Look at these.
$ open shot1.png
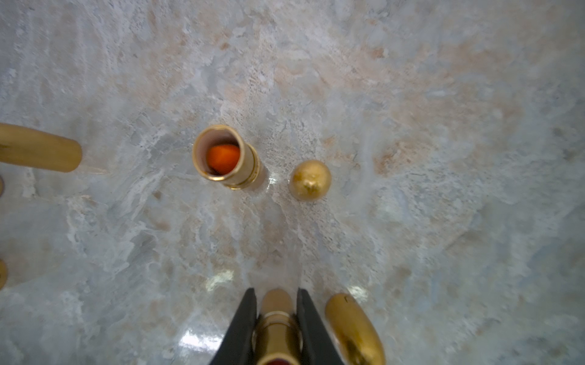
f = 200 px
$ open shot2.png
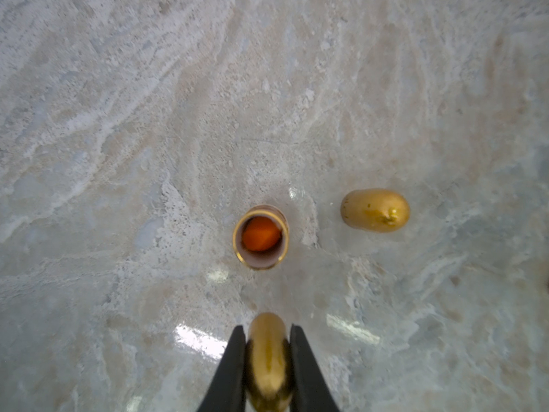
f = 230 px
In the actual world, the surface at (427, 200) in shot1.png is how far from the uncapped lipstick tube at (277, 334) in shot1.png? 0.107m
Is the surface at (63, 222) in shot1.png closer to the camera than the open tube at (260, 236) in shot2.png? no
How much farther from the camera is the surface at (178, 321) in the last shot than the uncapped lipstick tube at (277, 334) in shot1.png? 0.053m
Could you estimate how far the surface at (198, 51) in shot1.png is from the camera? 0.128m
